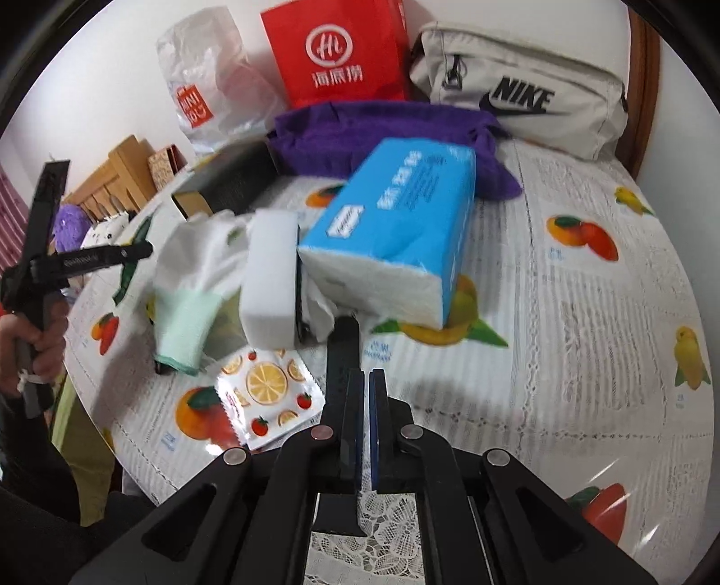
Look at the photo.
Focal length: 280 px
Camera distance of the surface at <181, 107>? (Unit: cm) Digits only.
39.9
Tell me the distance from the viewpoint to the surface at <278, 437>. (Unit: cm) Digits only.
14.7
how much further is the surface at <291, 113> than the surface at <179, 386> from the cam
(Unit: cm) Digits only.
24.0
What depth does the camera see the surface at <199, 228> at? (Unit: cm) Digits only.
20.6
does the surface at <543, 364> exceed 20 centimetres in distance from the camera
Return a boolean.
False
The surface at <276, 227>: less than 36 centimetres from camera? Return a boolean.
True
